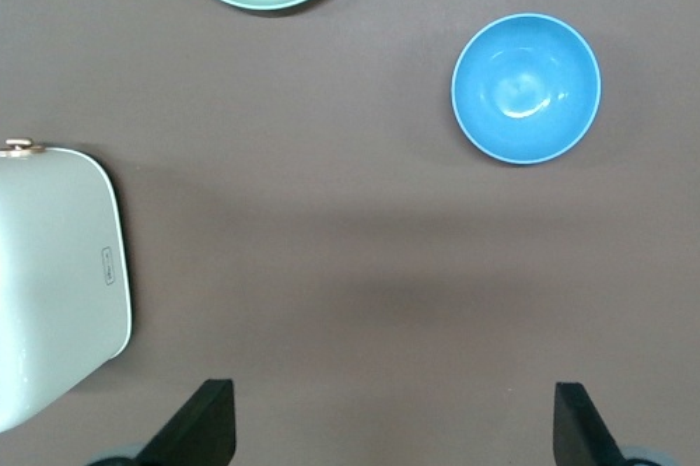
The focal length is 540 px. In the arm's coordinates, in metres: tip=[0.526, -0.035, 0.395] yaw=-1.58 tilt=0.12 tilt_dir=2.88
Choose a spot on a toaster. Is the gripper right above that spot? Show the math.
Toaster: at (55, 305)
Going straight down, the gripper lands at: (433, 171)
Offset right in the image ≈ -0.319 m
Offset up in the image ≈ -0.091 m
Image right, in the arm's axes = (cos(yaw), sin(yaw)) = (cos(-1.58), sin(-1.58)) = (-0.009, -1.000)
Image up, in the arm's axes = (-sin(yaw), cos(yaw)) = (1.000, -0.009)
Move = offset right × image right + offset up × image up = -0.319 × (-0.009, -1.000) + (-0.091) × (1.000, -0.009) = (-0.088, 0.320) m
Target = tip + move = (0.526, -0.035) + (-0.088, 0.320) = (0.438, 0.285) m
Length of the move = √((-0.088)² + 0.320²) = 0.332 m
Lined up (within 0.02 m)? 0.332 ≥ 0.02, so no
